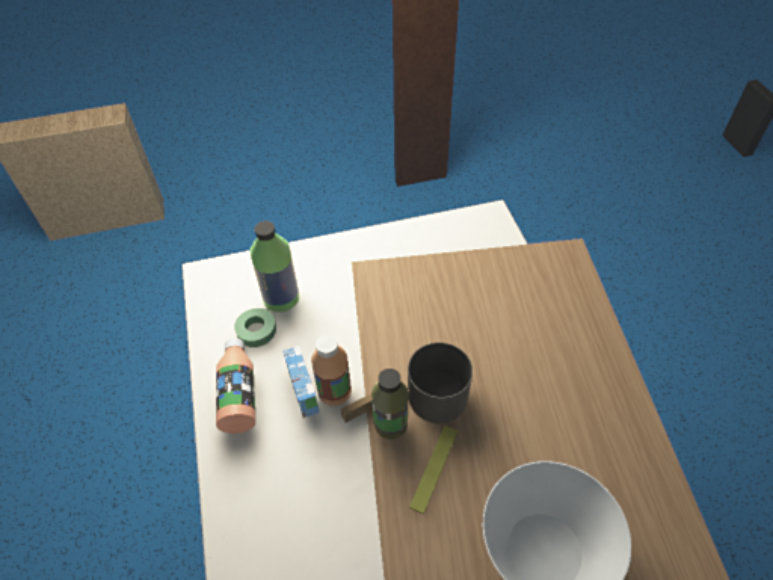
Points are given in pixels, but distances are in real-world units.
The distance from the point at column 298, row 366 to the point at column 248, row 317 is 15.1cm.
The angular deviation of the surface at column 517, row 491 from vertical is 27 deg.
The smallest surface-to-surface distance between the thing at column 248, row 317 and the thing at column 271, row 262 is 1.2cm.
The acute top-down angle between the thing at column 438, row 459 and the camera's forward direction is 26 deg.
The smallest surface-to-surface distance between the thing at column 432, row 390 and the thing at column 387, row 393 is 1.3cm.
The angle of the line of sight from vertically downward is 39 deg.
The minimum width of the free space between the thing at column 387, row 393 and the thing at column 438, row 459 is 4.8cm.
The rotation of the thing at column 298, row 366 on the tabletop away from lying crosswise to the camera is 70 deg.
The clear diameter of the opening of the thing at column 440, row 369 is 8.9cm.
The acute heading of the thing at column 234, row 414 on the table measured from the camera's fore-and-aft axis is 8 deg.
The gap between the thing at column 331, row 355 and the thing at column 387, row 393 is 5.2cm.
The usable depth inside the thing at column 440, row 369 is 7.5cm.
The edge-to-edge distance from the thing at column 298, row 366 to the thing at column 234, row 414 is 4.8cm.
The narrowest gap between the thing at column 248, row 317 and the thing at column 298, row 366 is 6.0cm.
